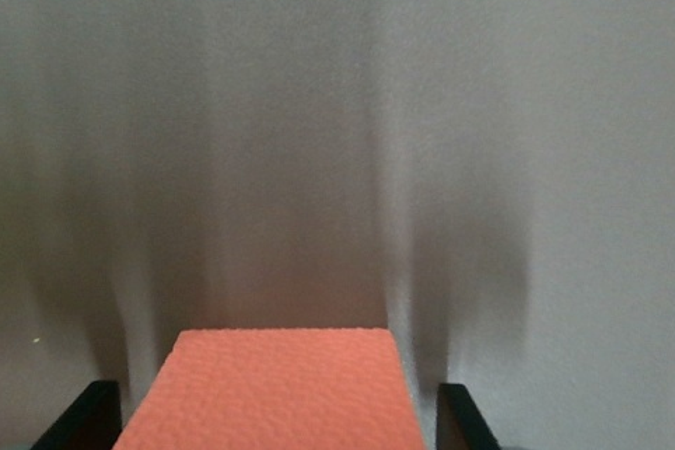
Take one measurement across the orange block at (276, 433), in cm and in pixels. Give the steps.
Actual size ≈ 5.9 cm
Edges: (122, 433), (420, 433)
Size in the image = 420 - 122 = 298 px
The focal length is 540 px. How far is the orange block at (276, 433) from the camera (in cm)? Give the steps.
Depth = focal length × actual size / size in the image = 540 × 5.9 / 298 = 10.7 cm
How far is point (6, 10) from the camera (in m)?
0.137
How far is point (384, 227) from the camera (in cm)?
14.6
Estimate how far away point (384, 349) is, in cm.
13.9
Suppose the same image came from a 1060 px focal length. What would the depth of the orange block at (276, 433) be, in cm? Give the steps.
Depth = focal length × actual size / size in the image = 1060 × 5.9 / 298 = 21.0 cm
